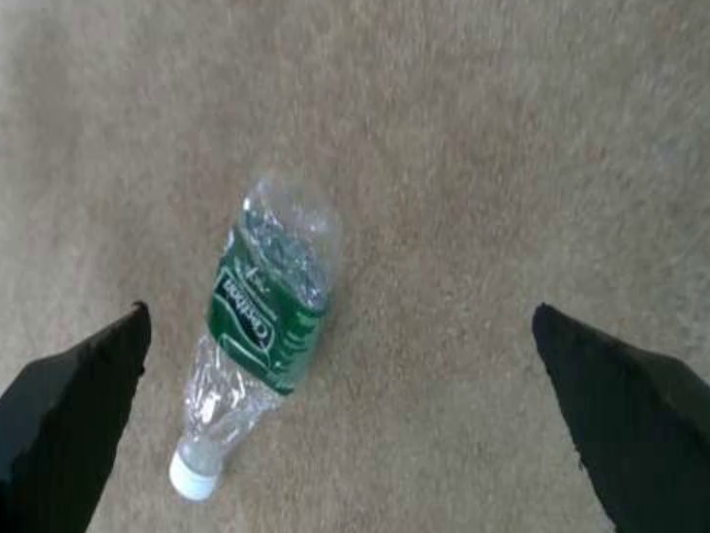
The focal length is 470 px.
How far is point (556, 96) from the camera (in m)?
0.228
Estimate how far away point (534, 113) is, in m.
0.232
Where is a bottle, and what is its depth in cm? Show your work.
Pixel: (277, 268)
Edges: (207, 329), (310, 357)
Size in the image = √((310 − 207)² + (357 − 329)²) = 107 px
Real size ≈ 6.5 cm
Depth = focal length × real size ÷ size in the image = 470 × 6.5 ÷ 107 = 28.6 cm
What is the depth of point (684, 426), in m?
0.077
